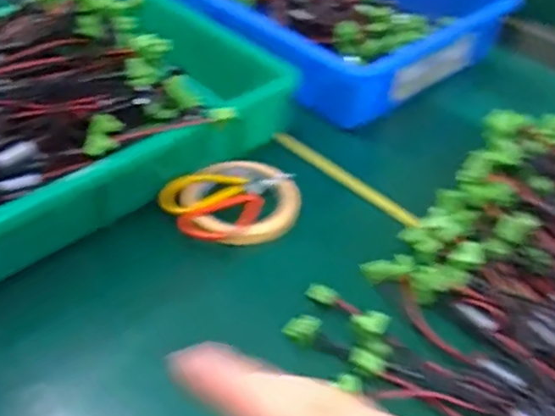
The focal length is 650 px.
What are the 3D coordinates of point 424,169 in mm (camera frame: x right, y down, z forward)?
(192, -50, 861)

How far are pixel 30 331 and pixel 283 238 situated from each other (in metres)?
0.221

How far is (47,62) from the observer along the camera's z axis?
504 millimetres

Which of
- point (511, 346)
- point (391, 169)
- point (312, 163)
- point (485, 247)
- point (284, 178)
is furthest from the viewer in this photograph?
point (391, 169)

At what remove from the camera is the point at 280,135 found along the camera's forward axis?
66.6 centimetres

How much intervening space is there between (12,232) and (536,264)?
0.389 meters

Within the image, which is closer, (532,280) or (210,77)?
(532,280)

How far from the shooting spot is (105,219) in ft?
1.758

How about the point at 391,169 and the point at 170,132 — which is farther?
the point at 391,169

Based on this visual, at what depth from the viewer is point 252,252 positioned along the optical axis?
53.8 centimetres

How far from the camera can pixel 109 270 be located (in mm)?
492

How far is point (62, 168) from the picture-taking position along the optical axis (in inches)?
19.08

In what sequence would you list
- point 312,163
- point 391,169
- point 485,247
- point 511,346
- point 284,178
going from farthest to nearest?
point 391,169 → point 312,163 → point 284,178 → point 485,247 → point 511,346

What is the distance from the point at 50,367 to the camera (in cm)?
44.8

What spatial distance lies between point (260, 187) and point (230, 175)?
0.100ft

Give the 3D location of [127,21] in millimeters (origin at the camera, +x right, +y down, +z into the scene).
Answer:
(-133, -166, 567)

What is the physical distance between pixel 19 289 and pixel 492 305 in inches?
13.83

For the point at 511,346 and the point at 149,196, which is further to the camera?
the point at 149,196

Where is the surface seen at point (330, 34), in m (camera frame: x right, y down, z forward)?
(0.061, -0.200, 0.746)

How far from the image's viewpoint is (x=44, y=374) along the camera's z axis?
1.458 ft

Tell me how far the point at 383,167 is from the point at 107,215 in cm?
41.7

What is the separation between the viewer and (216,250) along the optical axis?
0.529 metres

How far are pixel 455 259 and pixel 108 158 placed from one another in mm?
277
